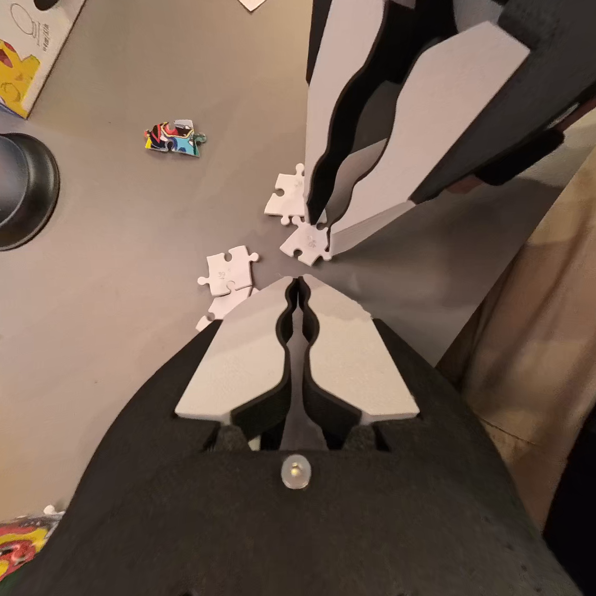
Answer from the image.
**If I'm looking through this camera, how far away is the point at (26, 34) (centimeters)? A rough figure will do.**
Around 17cm

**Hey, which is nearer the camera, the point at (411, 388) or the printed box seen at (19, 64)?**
The point at (411, 388)

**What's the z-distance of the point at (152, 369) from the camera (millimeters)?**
Around 165mm

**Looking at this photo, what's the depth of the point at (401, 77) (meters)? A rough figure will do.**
Around 0.10m

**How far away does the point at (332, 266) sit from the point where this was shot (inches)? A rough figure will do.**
Around 6in

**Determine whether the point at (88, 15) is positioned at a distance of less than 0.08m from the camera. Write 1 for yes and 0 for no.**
0

